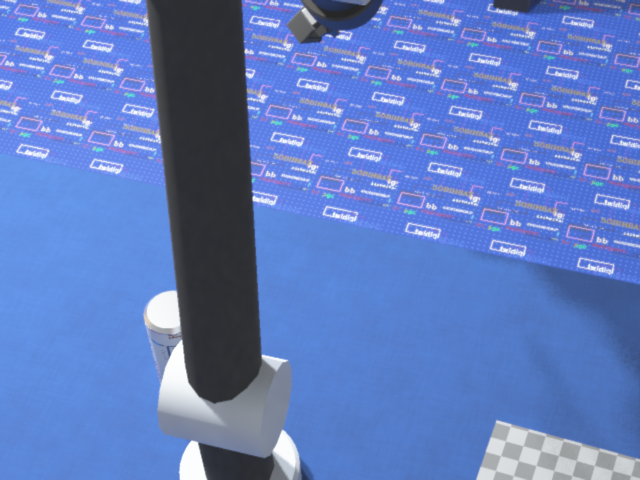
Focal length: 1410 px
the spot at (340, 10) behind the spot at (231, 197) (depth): 0.7 ft
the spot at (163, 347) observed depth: 4.5 ft
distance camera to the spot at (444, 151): 8.7 ft
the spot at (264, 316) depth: 5.0 ft
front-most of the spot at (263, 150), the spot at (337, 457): the spot at (337, 457)
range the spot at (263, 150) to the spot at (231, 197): 5.2 ft
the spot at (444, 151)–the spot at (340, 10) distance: 4.5 ft
